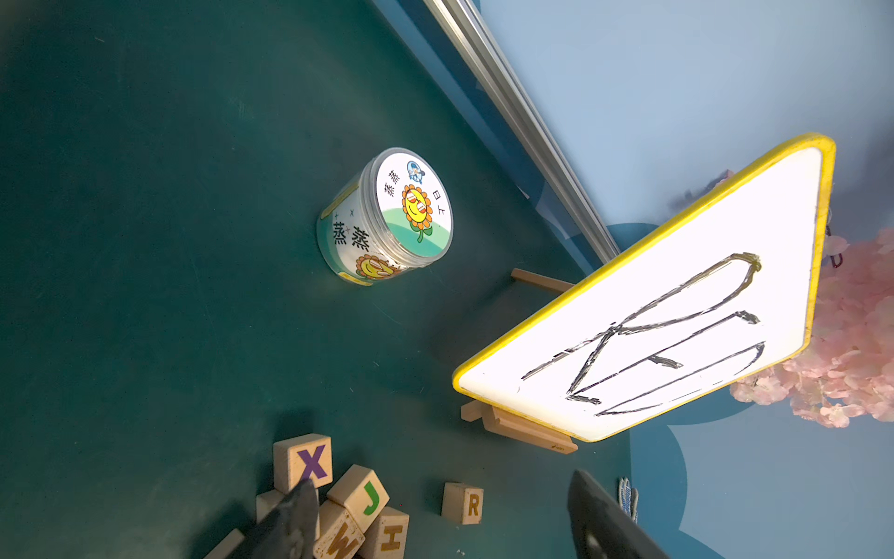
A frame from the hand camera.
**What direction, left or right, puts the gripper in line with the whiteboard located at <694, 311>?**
right

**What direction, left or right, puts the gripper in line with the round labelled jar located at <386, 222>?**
left

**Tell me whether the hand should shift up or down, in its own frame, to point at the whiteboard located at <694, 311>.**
down

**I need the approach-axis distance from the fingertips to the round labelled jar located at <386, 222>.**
0.150 meters

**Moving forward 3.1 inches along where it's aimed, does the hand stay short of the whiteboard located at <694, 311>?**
yep

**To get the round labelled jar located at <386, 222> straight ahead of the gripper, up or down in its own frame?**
up

